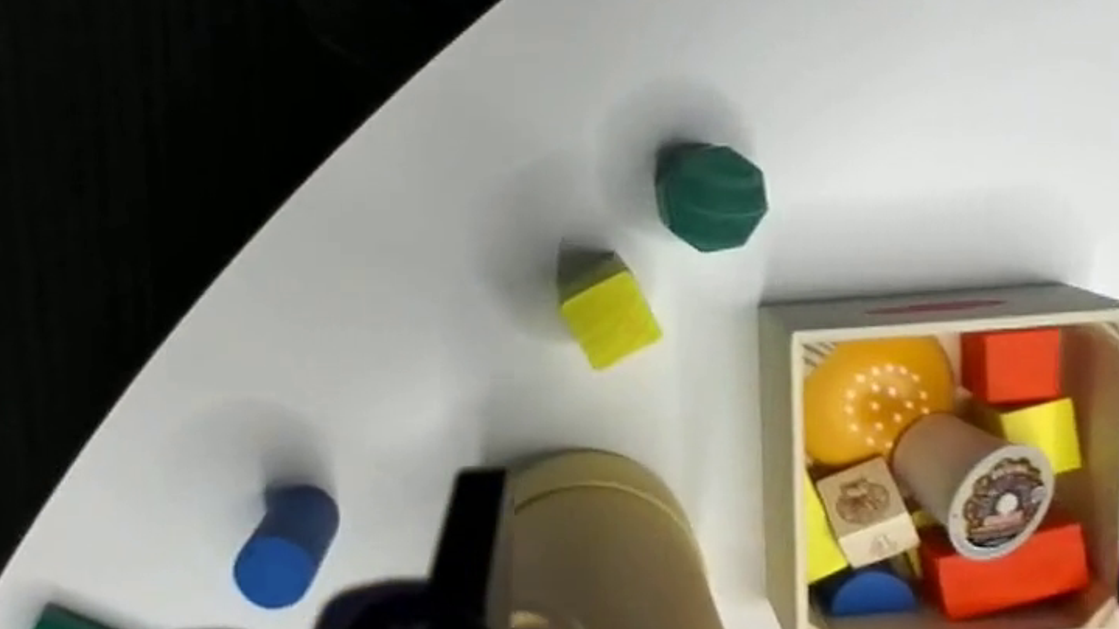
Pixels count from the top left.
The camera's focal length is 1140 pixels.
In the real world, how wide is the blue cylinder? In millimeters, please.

28 millimeters.

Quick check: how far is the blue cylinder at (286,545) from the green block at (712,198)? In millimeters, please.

204 millimeters.

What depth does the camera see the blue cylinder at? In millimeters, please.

425 millimeters.

